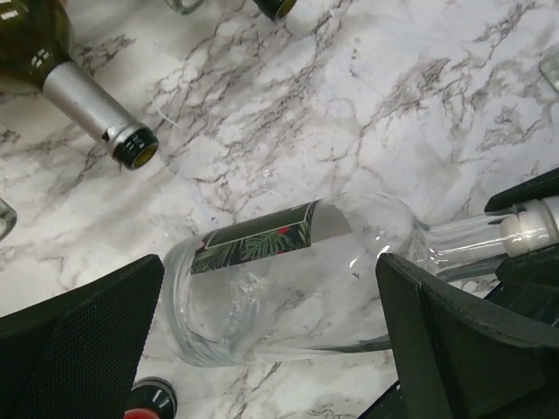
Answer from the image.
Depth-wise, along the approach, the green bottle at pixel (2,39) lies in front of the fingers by 130mm.
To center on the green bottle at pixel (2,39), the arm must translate left.
